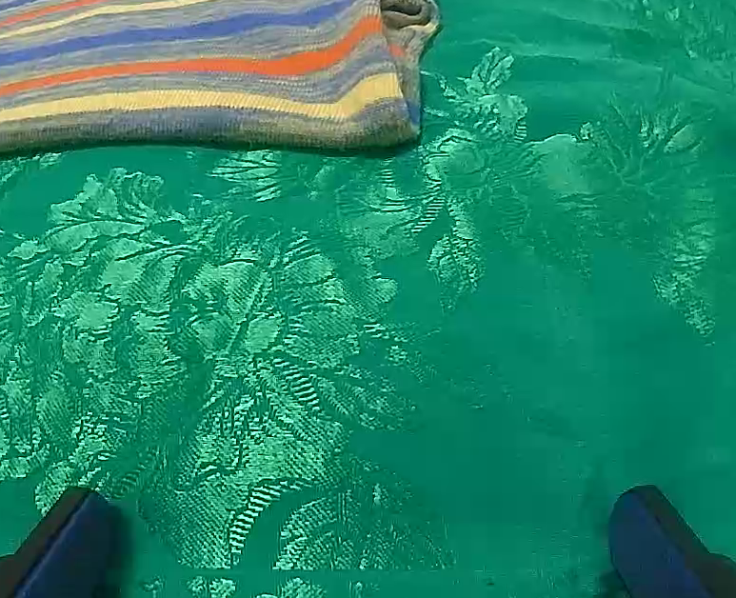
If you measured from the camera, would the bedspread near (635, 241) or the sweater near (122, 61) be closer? The bedspread.
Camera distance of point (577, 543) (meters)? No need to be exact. 0.09 m.
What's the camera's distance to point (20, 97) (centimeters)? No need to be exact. 18 cm.
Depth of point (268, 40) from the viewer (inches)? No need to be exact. 7 in.
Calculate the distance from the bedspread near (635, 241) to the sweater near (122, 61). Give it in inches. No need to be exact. 7 in.
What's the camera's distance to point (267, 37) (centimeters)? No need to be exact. 19 cm.
